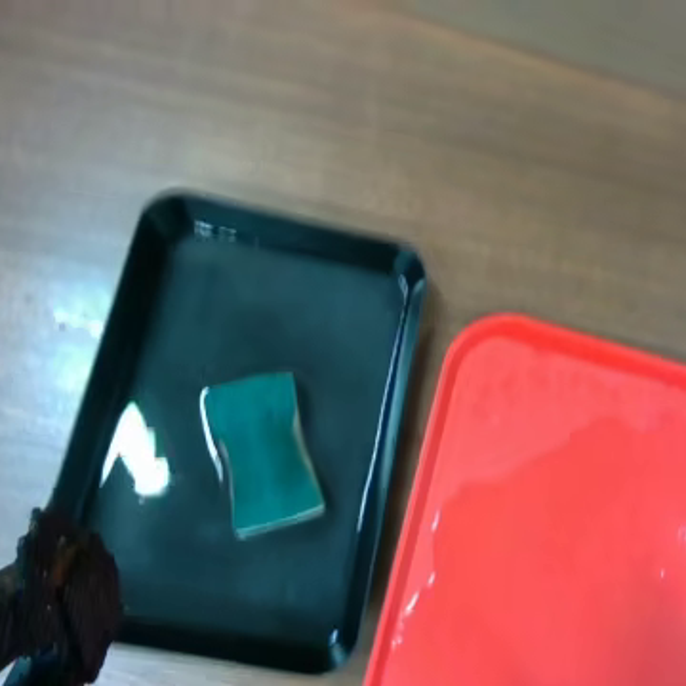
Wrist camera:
1. The sponge: how long?
approximately 9.4 centimetres
2. With the gripper opened to 10 centimetres, will the sponge fit between the fingers?
yes
3. I'd like the distance from the camera to the bin.
approximately 41.0 centimetres
